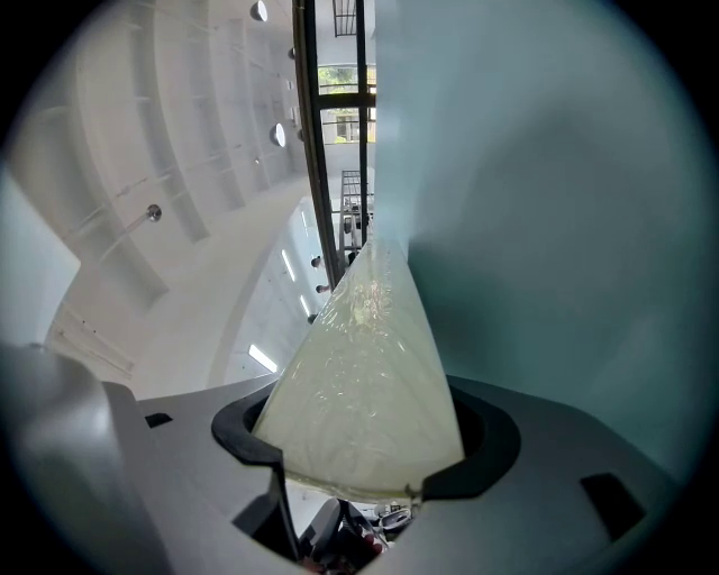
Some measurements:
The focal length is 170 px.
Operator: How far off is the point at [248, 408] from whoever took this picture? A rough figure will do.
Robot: About 5cm.
